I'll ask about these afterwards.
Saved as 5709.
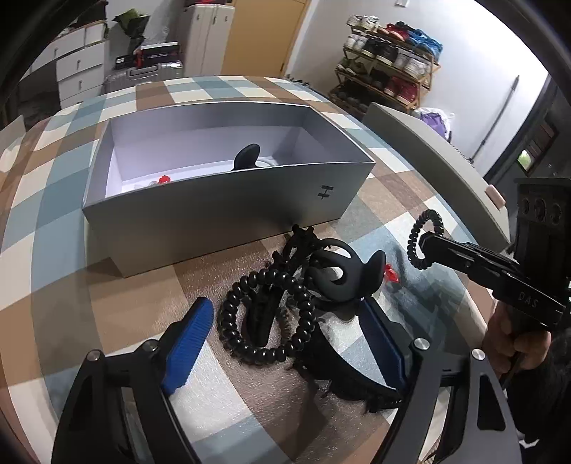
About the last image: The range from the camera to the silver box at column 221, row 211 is 0.113 m.
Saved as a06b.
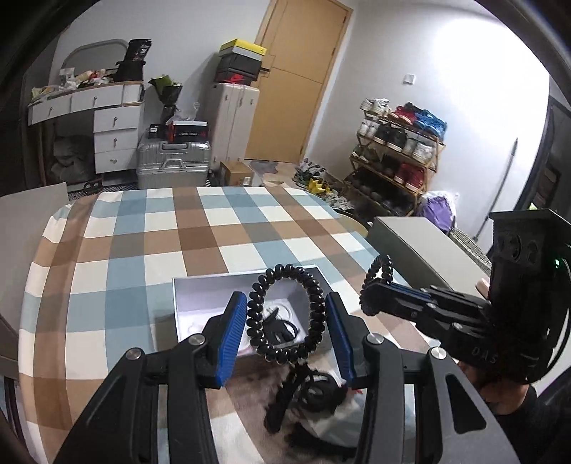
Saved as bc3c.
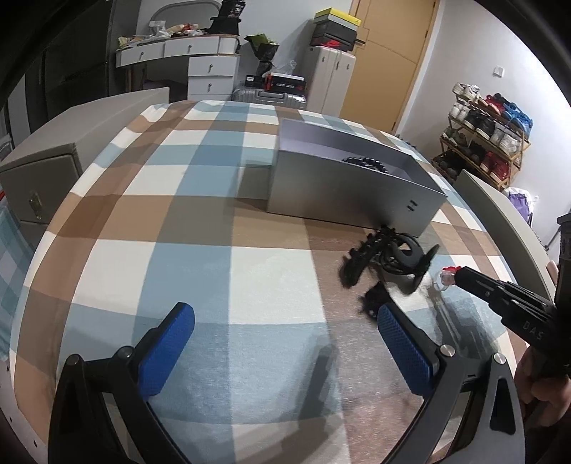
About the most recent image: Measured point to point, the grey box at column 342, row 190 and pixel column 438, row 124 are 2.229 m apart.
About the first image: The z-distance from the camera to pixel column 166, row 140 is 0.145 m.
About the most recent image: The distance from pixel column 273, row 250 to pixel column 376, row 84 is 2.387 m.
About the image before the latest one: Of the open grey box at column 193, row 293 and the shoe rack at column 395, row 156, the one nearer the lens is the open grey box.
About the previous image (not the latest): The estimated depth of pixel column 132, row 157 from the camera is 1.164 m.
